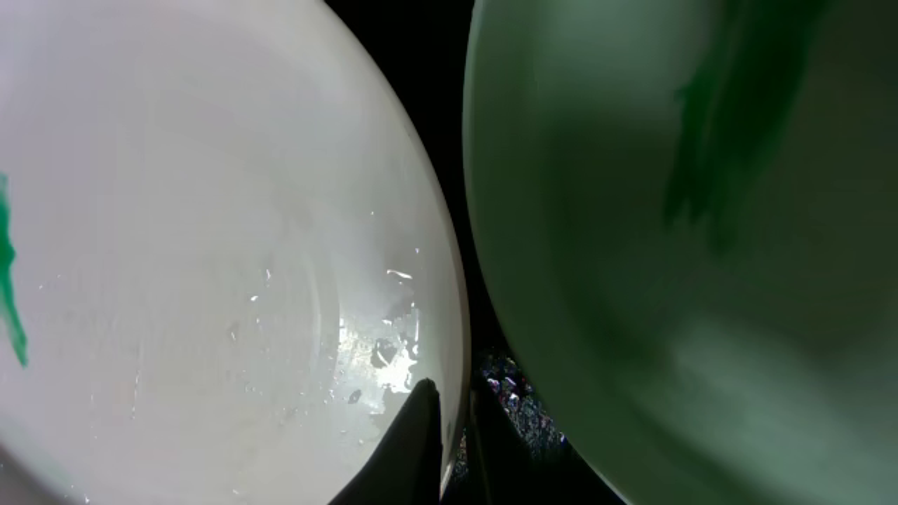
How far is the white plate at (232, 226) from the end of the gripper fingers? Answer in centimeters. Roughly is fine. approximately 7 cm
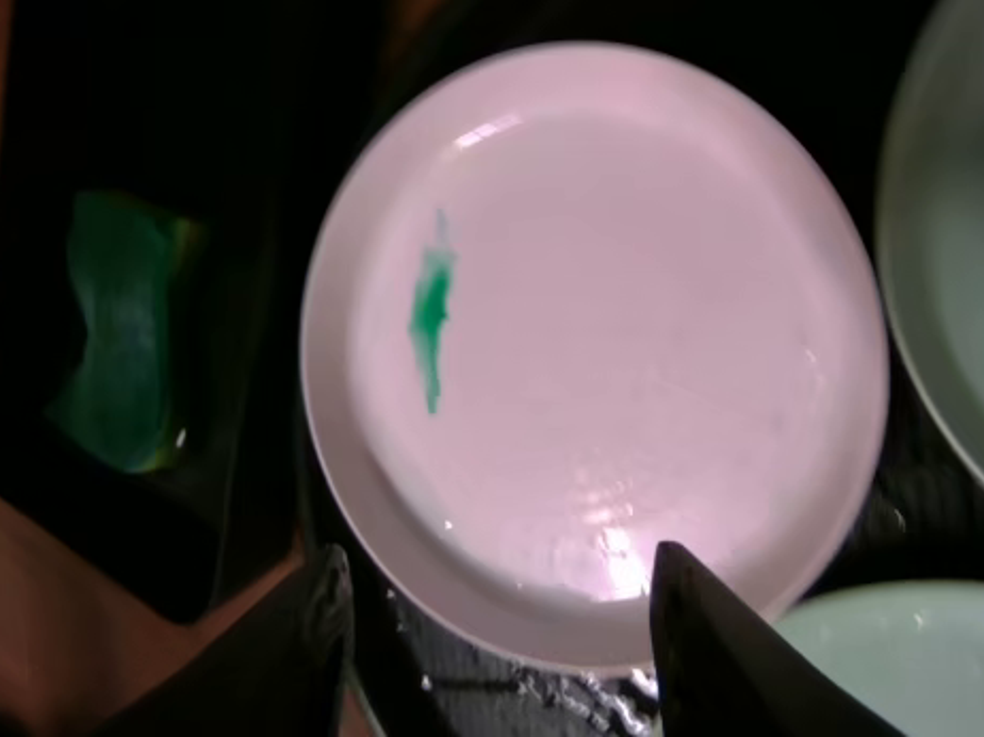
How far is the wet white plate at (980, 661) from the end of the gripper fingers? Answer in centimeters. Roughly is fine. approximately 14 cm
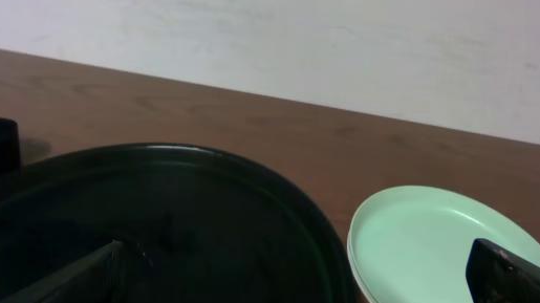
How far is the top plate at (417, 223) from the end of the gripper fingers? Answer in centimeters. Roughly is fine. approximately 28 cm
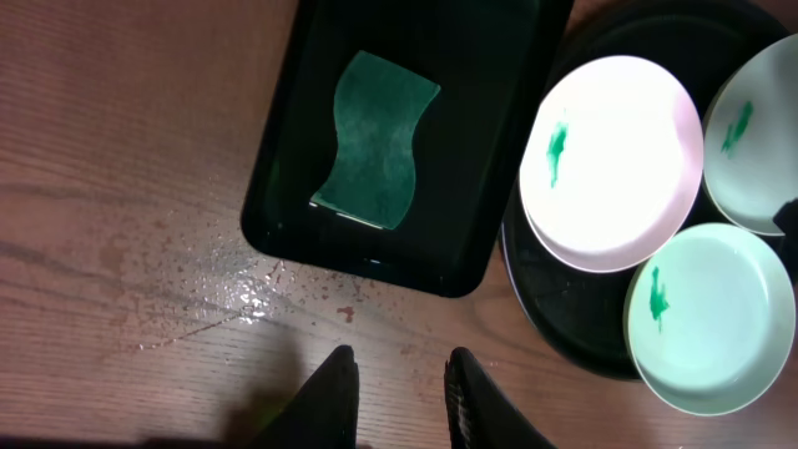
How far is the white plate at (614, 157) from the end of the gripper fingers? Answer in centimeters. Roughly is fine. approximately 34 cm
